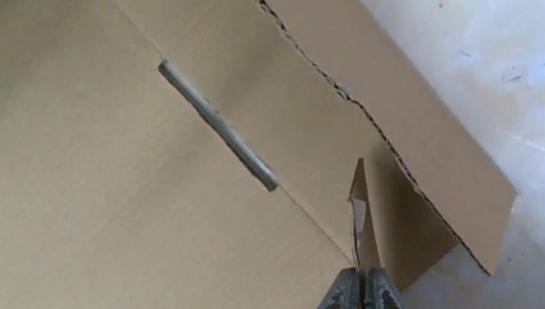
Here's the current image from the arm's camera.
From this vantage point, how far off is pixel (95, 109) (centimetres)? 22.2 cm
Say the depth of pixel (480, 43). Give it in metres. 0.184 m
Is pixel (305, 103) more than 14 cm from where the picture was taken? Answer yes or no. yes
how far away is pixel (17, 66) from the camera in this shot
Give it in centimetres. 22.7 cm
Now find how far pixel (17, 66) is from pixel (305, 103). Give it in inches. 4.3 in
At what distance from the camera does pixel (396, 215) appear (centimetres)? 19.4 cm
